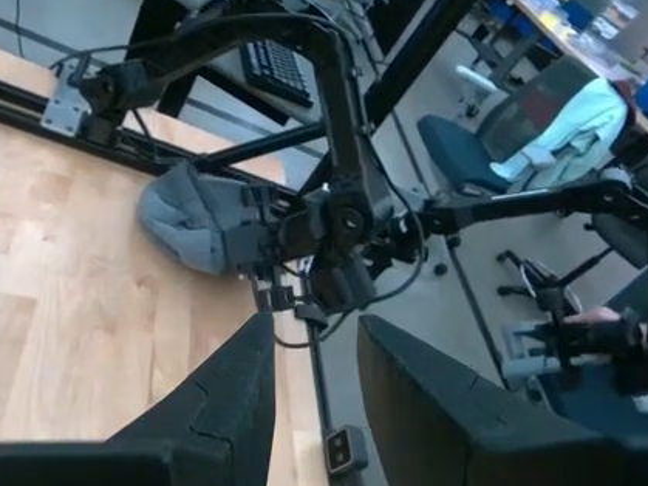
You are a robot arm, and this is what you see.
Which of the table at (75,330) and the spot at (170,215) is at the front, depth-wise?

The table at (75,330)

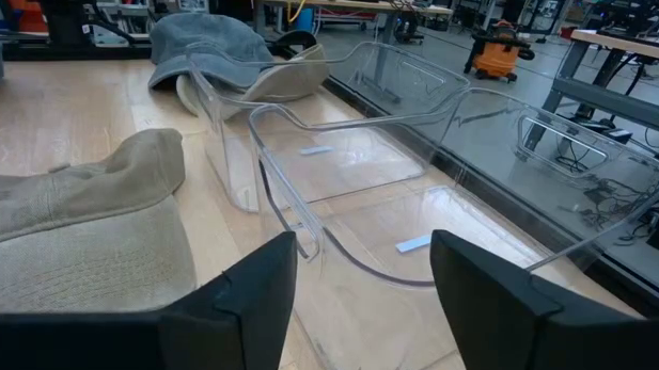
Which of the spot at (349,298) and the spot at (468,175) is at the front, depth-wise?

The spot at (349,298)

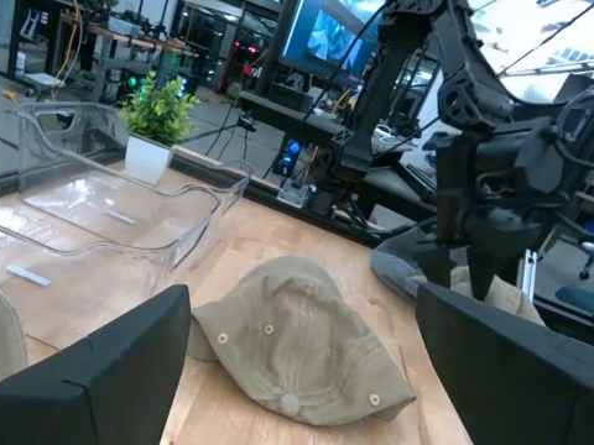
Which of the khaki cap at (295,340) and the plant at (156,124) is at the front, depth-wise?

The khaki cap

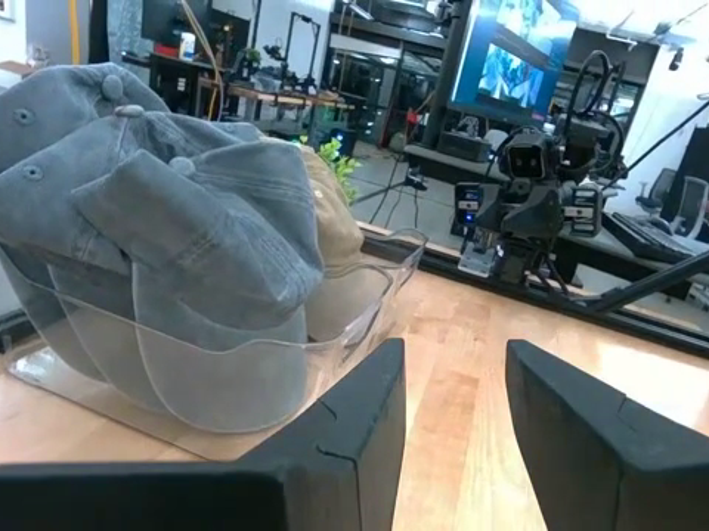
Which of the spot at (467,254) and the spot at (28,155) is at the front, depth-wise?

The spot at (28,155)

